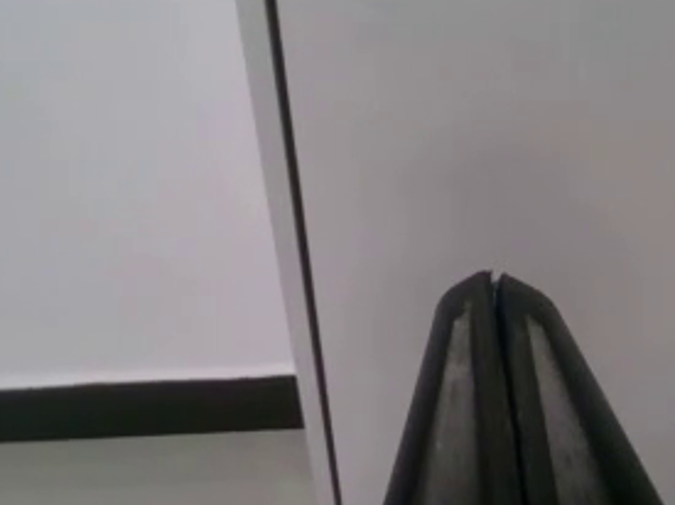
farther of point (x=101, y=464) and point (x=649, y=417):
point (x=101, y=464)
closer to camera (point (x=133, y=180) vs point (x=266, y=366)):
point (x=133, y=180)
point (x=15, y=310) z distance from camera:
65.9 centimeters
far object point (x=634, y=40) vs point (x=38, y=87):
point (x=38, y=87)
